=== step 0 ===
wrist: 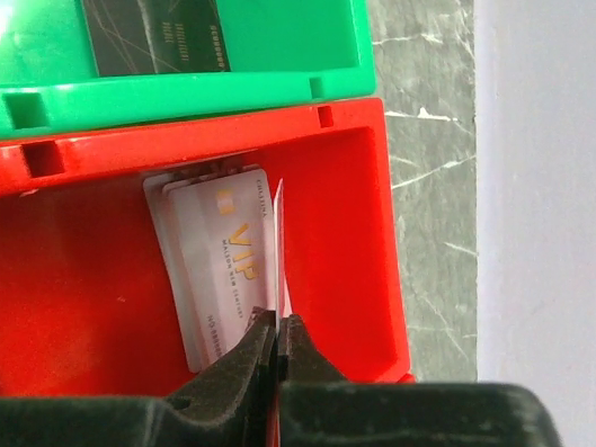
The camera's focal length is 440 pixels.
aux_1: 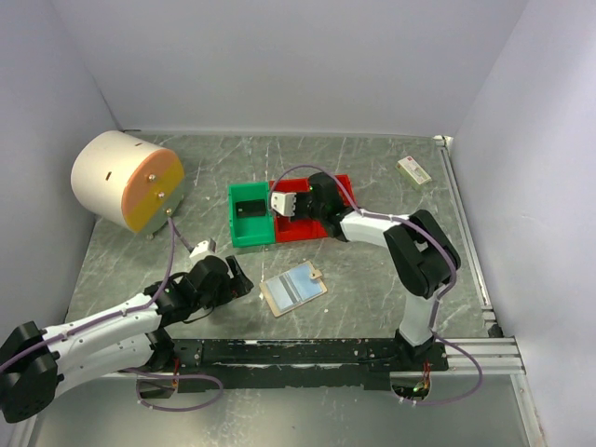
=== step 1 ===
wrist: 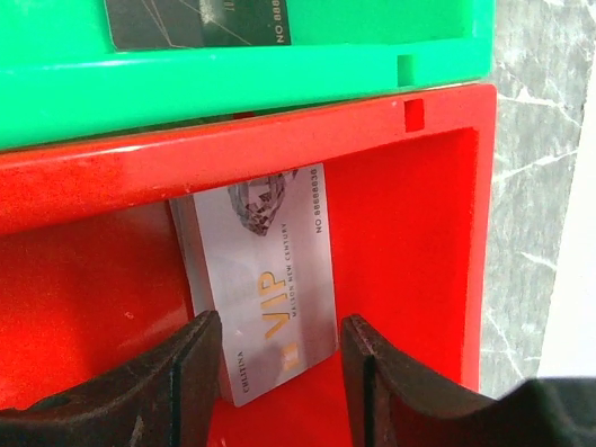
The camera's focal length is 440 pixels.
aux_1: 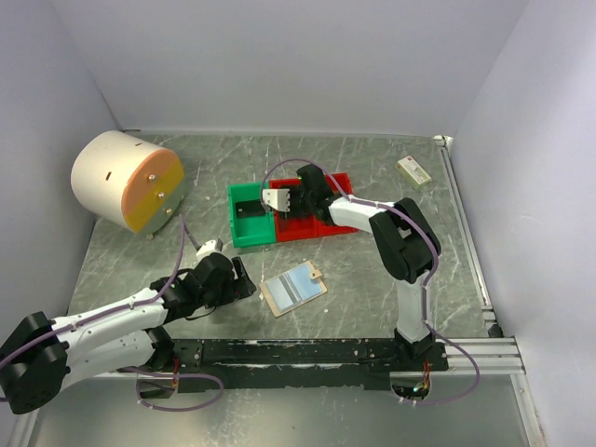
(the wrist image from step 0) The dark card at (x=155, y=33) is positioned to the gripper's left.
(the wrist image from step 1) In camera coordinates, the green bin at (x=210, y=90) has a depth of 7.0 cm.
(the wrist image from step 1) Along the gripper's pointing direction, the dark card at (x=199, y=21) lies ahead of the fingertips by 6.4 cm.
